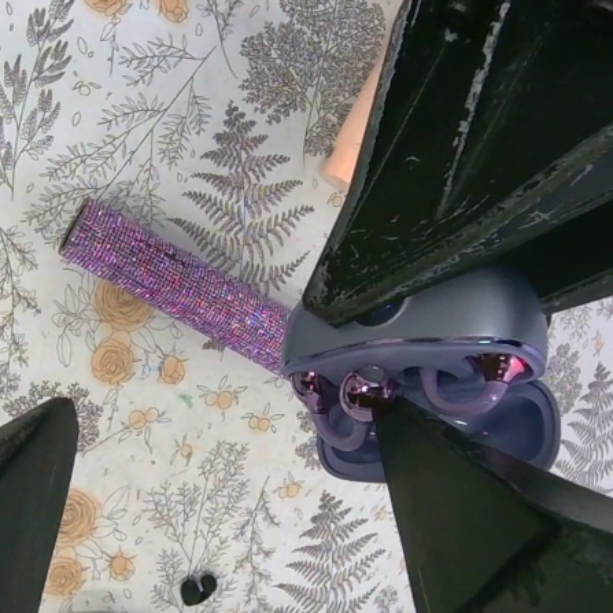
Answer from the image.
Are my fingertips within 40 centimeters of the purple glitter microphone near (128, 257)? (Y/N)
Y
